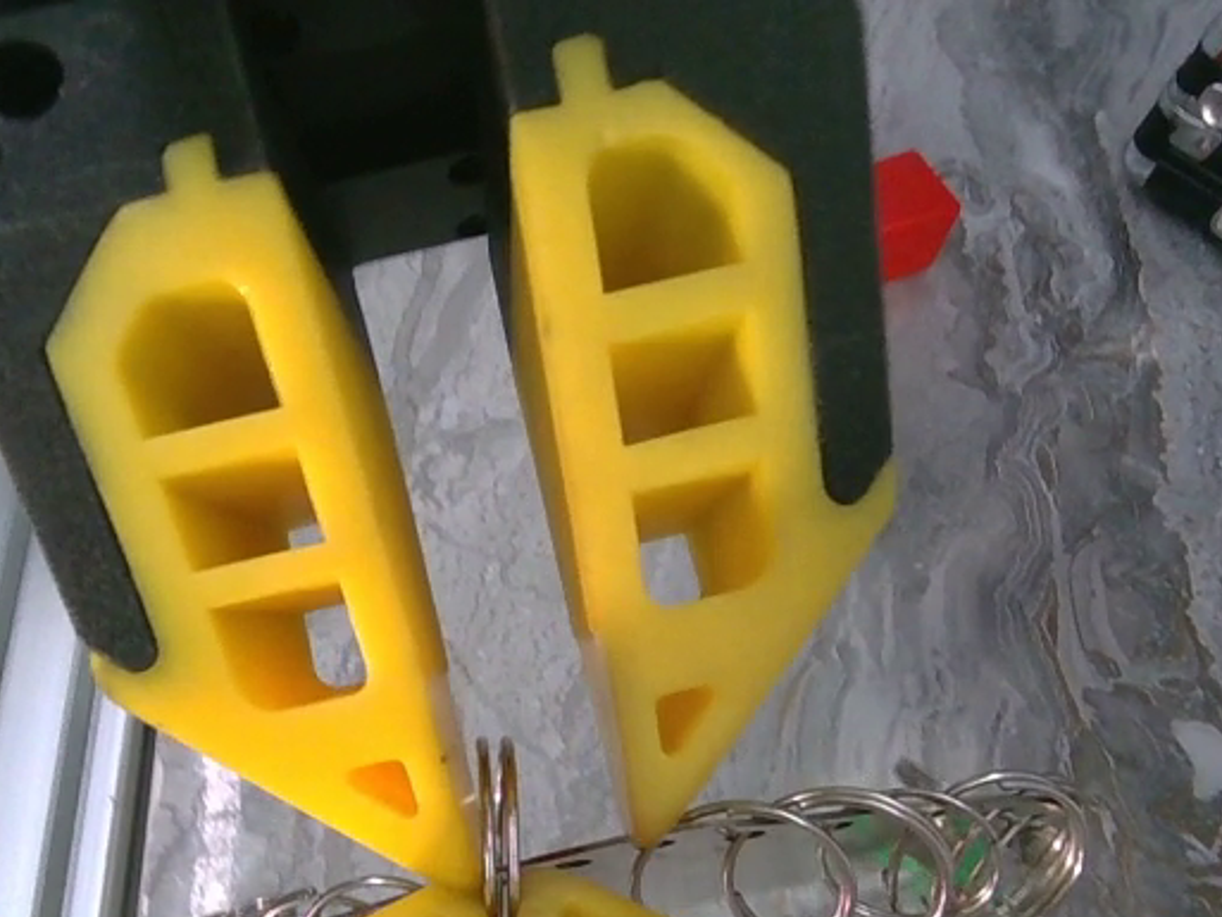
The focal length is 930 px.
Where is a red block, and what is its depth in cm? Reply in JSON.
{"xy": [920, 208], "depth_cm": 29.7}
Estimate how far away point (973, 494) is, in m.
0.29
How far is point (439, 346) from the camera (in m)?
0.32
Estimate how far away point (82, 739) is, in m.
0.27
